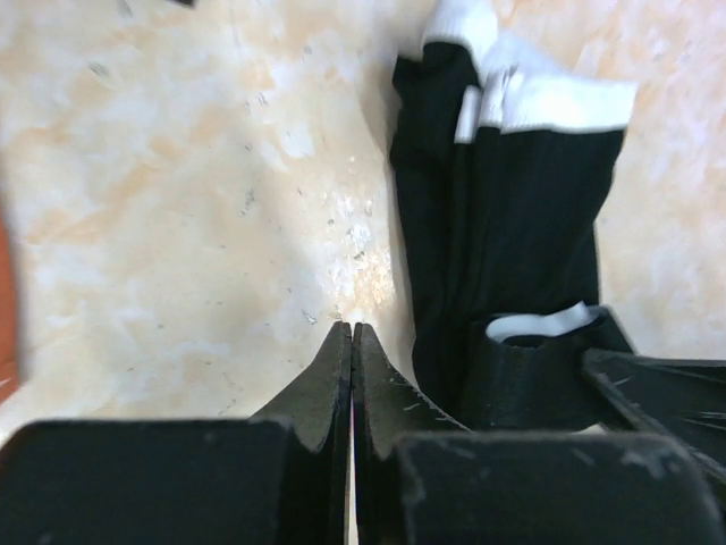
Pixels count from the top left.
Prompt: distance camera the spot at pixel (499, 346)
Tell me briefly.
Response: Looks like 19.0 cm.

Prompt: What is the distance between the spot at pixel (387, 370) and the spot at pixel (161, 342), measured point to point? Tell me briefly.
Response: 11.0 cm or so.

Prompt: What's the camera depth reading for the spot at pixel (276, 405)? Tell me briefly.
Response: Roughly 8.5 cm from the viewpoint.

Prompt: How far does the camera sit from the spot at pixel (666, 199)? Tell me briefly.
Response: 26.3 cm or so.

Prompt: Estimate depth: the spot at pixel (167, 89). Tell me briefly.
Response: Its depth is about 17.8 cm.

Prompt: please estimate depth for the spot at pixel (387, 370)
Tell me briefly.
Response: About 10.4 cm.

